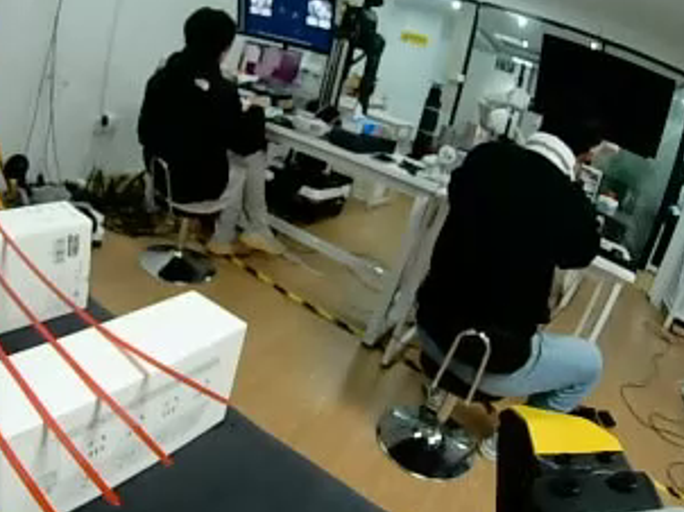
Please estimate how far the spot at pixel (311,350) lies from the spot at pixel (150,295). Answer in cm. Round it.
73 centimeters.
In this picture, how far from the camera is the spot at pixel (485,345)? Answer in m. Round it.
1.20 meters.
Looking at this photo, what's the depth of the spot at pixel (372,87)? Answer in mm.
3328 millimeters.
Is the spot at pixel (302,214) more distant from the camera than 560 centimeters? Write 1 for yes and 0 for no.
0
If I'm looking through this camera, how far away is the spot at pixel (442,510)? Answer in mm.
1355 millimeters.
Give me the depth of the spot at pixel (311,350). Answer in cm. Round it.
195 centimeters.
